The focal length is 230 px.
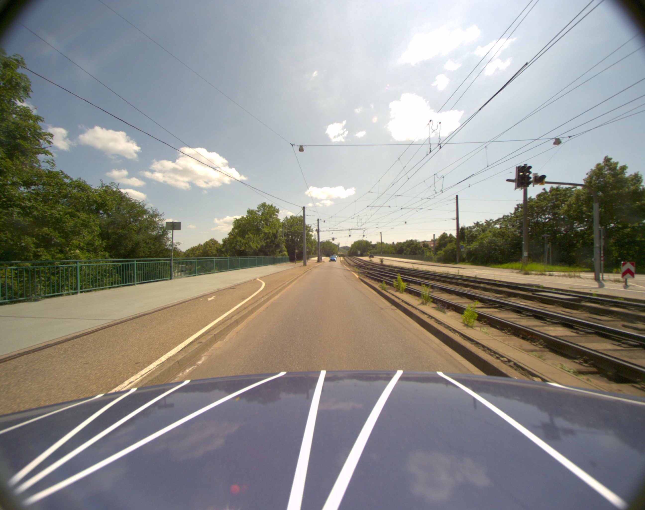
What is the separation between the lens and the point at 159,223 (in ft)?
126

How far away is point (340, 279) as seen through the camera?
15.6 m

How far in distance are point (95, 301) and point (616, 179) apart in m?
42.4

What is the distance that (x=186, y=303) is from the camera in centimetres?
814

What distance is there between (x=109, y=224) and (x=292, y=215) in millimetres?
47279

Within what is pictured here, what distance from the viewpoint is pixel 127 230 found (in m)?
33.2

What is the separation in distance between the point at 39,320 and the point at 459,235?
44.3m

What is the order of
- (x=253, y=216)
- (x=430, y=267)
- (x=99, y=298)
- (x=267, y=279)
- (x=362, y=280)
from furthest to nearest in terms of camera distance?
1. (x=253, y=216)
2. (x=430, y=267)
3. (x=267, y=279)
4. (x=362, y=280)
5. (x=99, y=298)

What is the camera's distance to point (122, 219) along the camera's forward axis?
33.3 metres

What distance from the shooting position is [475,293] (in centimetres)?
949

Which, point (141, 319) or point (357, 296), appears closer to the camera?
point (141, 319)

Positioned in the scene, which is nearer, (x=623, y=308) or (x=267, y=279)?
(x=623, y=308)

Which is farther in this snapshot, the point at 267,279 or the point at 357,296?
the point at 267,279

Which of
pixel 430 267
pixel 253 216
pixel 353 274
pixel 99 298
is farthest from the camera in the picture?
pixel 253 216

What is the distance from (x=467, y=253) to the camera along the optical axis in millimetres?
36155

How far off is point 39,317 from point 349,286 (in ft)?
35.7

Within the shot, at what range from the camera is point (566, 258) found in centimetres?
2772

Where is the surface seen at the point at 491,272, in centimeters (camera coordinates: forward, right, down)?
(2250, 1667, 145)

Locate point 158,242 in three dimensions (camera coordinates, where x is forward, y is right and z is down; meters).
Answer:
(40.98, -29.93, -2.63)

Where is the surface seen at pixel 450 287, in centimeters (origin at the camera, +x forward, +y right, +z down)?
(1123, 625, 149)

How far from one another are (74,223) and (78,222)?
2370mm

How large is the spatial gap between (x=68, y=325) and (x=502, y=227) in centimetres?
4408

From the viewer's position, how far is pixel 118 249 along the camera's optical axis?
33.1 m
